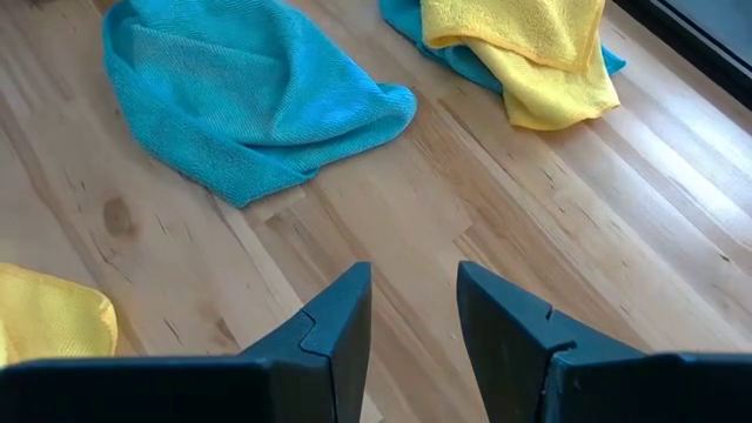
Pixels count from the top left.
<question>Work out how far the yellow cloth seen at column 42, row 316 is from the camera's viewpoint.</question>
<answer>The camera is 21.8 cm from the yellow cloth seen at column 42, row 316.</answer>
